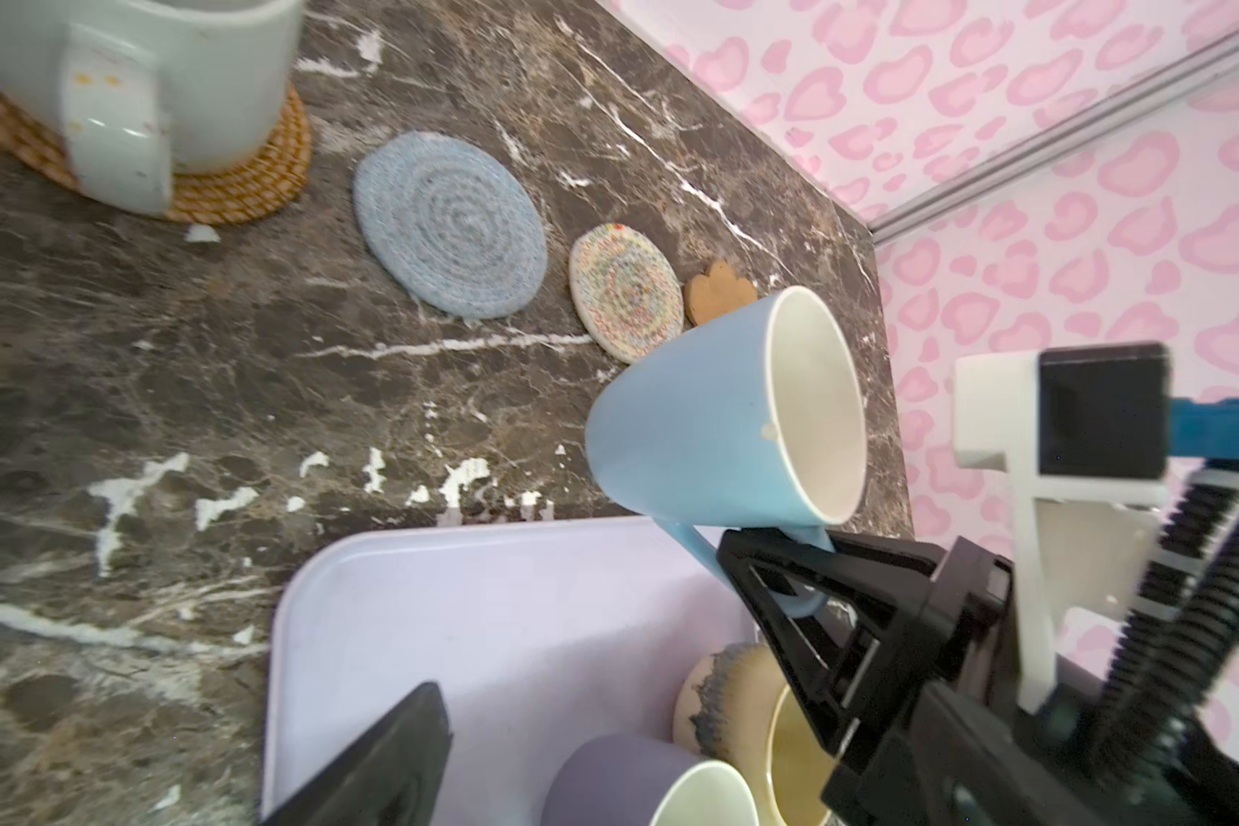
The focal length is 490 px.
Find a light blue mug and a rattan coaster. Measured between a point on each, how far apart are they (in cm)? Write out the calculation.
Light blue mug: at (707, 443), depth ~ 16.8 cm
Rattan coaster: at (247, 189), depth ~ 21.9 cm
Offset across the image ~ 23.0 cm
Depth offset = 21.9 - 16.8 = 5.1 cm
Total distance = sqrt(offset across the image**2 + depth offset**2) = sqrt(23.0**2 + 5.1**2) = 23.6 cm
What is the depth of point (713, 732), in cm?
28.4
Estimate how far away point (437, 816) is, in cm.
23.1
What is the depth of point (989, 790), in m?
0.073
